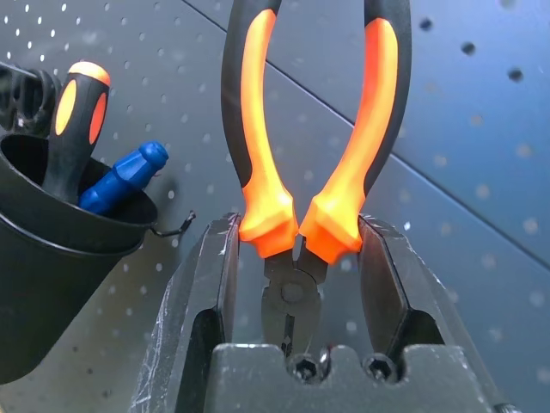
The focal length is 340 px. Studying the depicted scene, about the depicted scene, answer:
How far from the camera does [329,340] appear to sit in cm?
19.2

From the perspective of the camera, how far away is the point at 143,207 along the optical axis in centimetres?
21.2

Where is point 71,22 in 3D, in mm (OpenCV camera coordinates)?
(-172, -159, 296)

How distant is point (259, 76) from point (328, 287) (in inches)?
4.92

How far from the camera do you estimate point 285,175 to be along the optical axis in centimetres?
20.5

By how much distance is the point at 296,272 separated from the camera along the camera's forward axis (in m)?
0.135

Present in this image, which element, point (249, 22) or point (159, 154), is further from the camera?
point (159, 154)

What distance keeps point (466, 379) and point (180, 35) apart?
25.4cm

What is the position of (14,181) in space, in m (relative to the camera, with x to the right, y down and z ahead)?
(-0.109, -0.010, 0.145)

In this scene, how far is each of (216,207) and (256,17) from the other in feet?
0.455

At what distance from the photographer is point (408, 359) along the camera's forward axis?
0.228ft

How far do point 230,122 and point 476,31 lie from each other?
0.439ft

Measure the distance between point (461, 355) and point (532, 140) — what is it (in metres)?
0.129

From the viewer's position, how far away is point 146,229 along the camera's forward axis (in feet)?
0.605

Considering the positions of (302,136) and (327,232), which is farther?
(302,136)

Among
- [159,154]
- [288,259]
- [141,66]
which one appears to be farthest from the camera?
[141,66]

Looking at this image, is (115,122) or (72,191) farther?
(115,122)

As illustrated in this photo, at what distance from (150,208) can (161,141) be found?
62 millimetres

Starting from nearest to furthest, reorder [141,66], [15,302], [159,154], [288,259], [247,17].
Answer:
1. [247,17]
2. [288,259]
3. [15,302]
4. [159,154]
5. [141,66]

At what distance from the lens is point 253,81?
0.113 metres

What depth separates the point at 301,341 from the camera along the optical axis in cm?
14.1

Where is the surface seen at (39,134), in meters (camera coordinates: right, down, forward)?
(-0.180, -0.055, 0.265)

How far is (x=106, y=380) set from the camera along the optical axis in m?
0.281
